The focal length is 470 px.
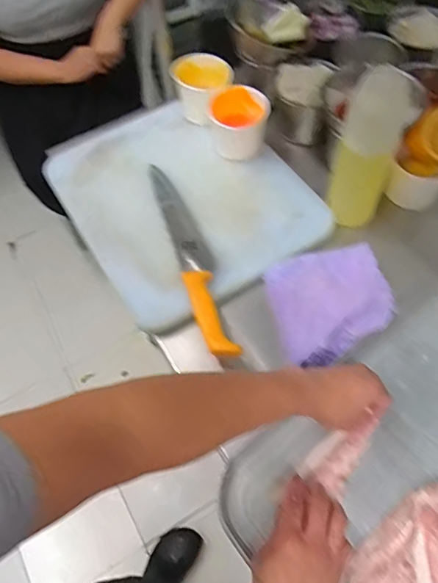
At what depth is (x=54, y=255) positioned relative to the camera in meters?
1.81

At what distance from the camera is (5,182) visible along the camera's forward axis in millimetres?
1800

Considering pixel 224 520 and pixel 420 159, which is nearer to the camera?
pixel 224 520

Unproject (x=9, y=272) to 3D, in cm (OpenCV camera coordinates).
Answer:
(-82.1, -7.6, 182.9)

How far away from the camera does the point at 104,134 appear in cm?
82.1

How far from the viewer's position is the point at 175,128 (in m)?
0.82

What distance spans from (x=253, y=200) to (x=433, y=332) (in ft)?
1.06

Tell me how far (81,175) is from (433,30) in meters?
0.71

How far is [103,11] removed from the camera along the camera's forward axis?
1139 mm

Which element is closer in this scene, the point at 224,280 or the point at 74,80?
the point at 224,280

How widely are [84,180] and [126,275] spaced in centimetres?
18.5

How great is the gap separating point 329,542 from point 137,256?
46.1 cm

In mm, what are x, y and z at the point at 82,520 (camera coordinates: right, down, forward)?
(-372, 624, 1275)

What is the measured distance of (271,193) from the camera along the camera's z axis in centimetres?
73.8

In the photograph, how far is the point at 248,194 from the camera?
736 millimetres

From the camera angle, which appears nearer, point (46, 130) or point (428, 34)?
point (428, 34)

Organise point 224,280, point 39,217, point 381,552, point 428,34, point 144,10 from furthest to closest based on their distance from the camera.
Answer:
point 39,217 > point 144,10 > point 428,34 > point 224,280 > point 381,552

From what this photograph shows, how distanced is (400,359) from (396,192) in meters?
0.25

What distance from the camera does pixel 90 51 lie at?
1160 millimetres

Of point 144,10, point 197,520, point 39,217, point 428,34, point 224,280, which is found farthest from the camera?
point 39,217

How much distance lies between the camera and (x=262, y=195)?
0.74 metres

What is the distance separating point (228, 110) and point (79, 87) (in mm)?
660

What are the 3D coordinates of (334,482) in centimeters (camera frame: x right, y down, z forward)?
(13.3, 21.9, 53.7)
